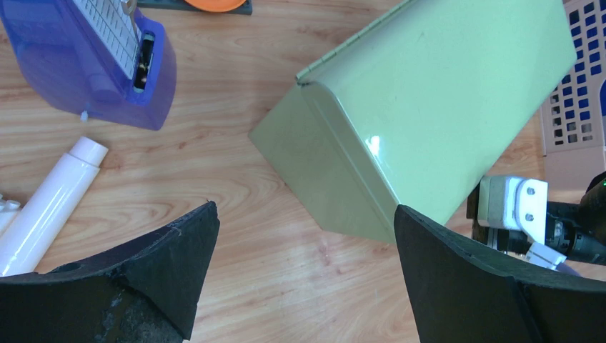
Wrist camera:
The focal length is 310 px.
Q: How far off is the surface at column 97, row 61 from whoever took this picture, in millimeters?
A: 204 mm
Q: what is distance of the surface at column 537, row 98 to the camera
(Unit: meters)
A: 0.279 m
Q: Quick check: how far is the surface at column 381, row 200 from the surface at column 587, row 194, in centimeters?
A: 19.1 cm
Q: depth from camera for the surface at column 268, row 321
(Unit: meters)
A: 0.355 m
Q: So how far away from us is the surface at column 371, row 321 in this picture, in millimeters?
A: 403 mm
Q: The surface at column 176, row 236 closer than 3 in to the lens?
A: no
